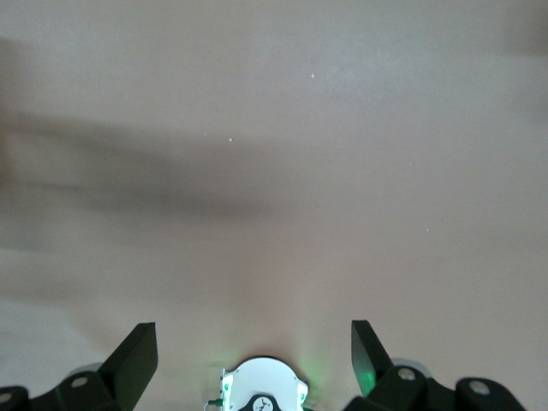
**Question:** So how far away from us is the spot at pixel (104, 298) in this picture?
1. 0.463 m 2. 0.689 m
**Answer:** 2

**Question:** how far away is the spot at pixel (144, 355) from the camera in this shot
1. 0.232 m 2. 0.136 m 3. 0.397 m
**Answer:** 2

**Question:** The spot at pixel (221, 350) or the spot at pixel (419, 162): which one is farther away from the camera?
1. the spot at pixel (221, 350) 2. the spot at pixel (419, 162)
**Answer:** 1

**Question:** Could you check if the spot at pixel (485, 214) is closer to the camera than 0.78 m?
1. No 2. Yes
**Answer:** 2

